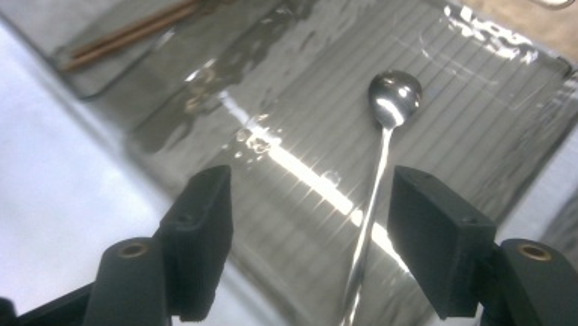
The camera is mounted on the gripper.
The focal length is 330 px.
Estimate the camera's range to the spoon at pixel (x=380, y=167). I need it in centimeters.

It's 22.3 centimetres away.

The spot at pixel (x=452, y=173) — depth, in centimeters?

I'd say 21.7 centimetres.

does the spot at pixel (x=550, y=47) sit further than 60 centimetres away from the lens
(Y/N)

N.

